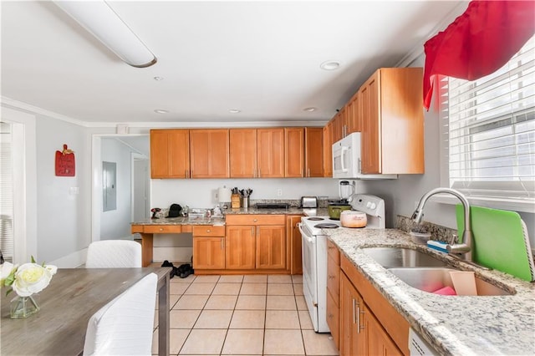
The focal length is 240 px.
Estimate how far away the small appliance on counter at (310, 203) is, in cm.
394.9
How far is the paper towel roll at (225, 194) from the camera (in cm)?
404.7
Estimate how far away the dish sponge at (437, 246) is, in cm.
142.5
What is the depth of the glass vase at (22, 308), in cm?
113.0
